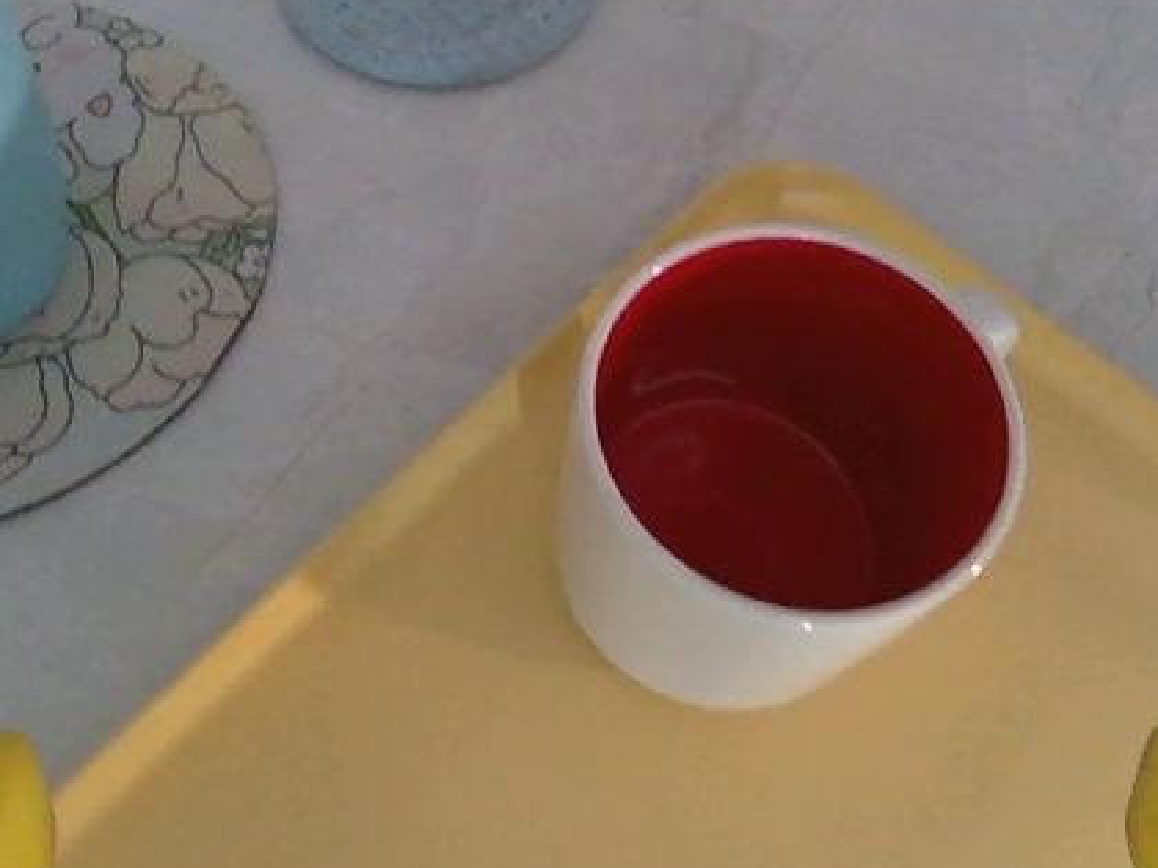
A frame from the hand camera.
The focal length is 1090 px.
Operator: What's the actual width across the cup at (795, 475) (meters)?
Robot: I'd put it at 0.083 metres.
Operator: In terms of distance to the camera, which is greater: the yellow tray or the cup at (795, 475)?
Robot: My answer is the cup.
Operator: How far does the cup at (795, 475) sit from the yellow tray at (403, 819) (meters)?
Robot: Just about 0.124 metres.
